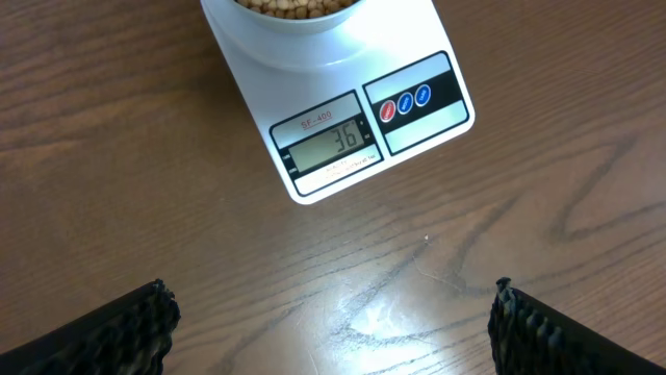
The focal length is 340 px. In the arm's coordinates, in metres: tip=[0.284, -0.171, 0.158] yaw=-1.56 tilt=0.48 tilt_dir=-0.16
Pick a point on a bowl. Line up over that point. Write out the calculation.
Bowl: at (313, 25)
Going straight down, the gripper lands at: (314, 235)
Offset right in the picture ≈ -0.006 m
Offset up in the picture ≈ 0.124 m
Picture right, in the arm's axes = (cos(yaw), sin(yaw)) = (cos(-1.56), sin(-1.56)) = (0.011, -1.000)
Picture up, in the arm's axes = (-sin(yaw), cos(yaw)) = (1.000, 0.011)
Move = offset right × picture right + offset up × picture up = -0.006 × (0.011, -1.000) + 0.124 × (1.000, 0.011) = (0.124, 0.007) m
Goal = tip + move = (0.284, -0.171) + (0.124, 0.007) = (0.408, -0.164) m
Distance to move = √(0.124² + 0.007²) = 0.124 m
Lined up before moving (within 0.02 m)? 0.124 ≥ 0.02, so no
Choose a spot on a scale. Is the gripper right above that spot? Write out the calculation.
Scale: at (355, 93)
Going straight down, the gripper lands at: (314, 235)
Offset right in the picture ≈ 0.026 m
Offset up in the picture ≈ 0.104 m
Picture right, in the arm's axes = (cos(yaw), sin(yaw)) = (cos(-1.56), sin(-1.56)) = (0.011, -1.000)
Picture up, in the arm's axes = (-sin(yaw), cos(yaw)) = (1.000, 0.011)
Move = offset right × picture right + offset up × picture up = 0.026 × (0.011, -1.000) + 0.104 × (1.000, 0.011) = (0.104, -0.025) m
Goal = tip + move = (0.284, -0.171) + (0.104, -0.025) = (0.388, -0.196) m
Distance to move = √(0.104² + (-0.025)²) = 0.107 m
Lined up (within 0.02 m)? 0.107 ≥ 0.02, so no
